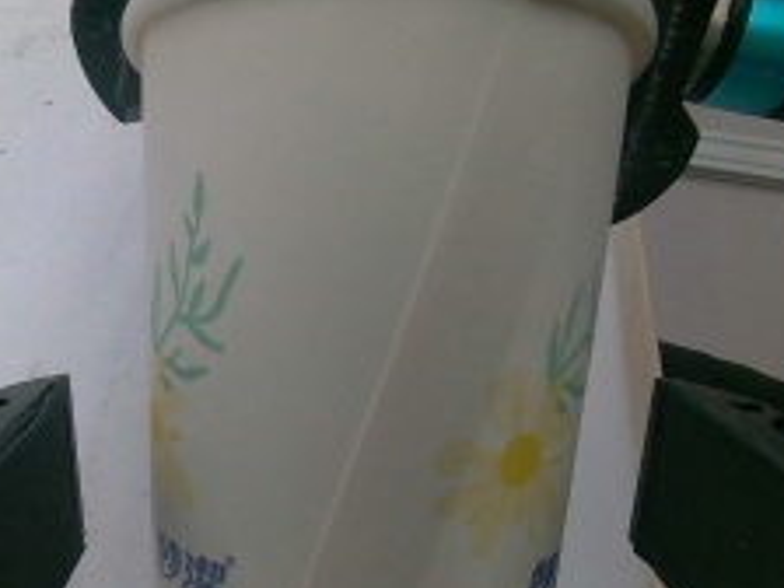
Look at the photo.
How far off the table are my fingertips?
The drop is 0.077 m.
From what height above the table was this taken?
The camera is at 0.178 m.
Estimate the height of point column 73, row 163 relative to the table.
Its height is 0.000 m.
